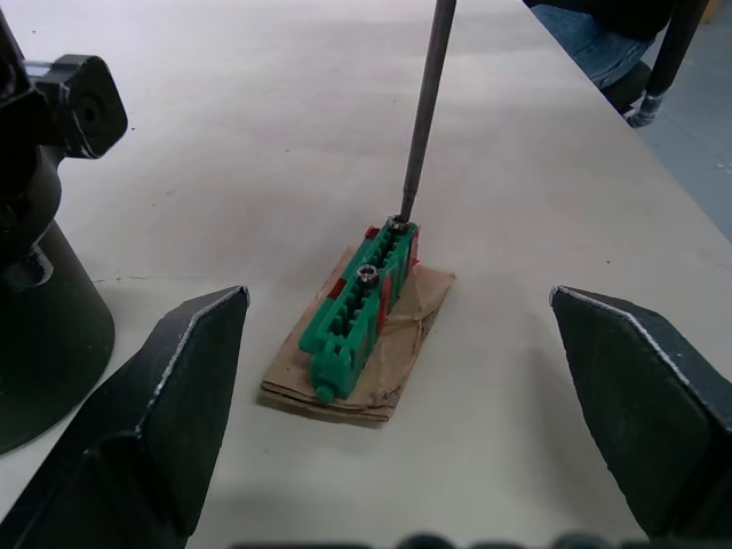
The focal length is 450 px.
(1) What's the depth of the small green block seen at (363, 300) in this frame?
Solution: 9.7 centimeters
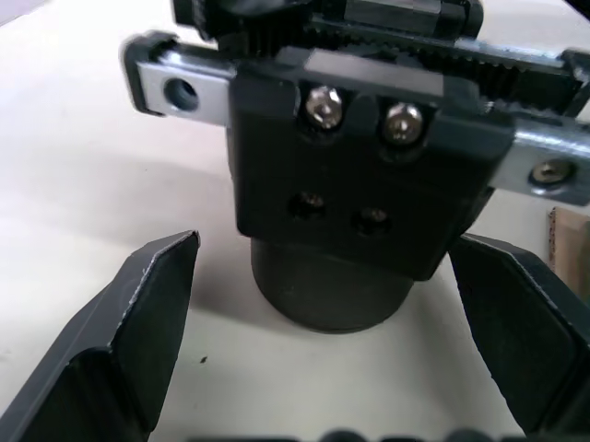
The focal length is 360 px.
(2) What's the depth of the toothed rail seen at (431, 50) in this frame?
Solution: 6.3 centimeters
